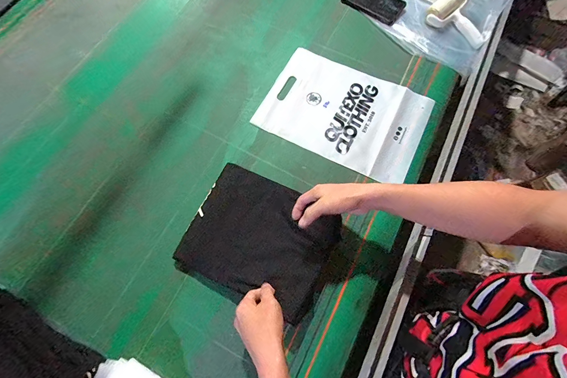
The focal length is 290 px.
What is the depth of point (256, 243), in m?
0.541
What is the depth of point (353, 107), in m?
0.656
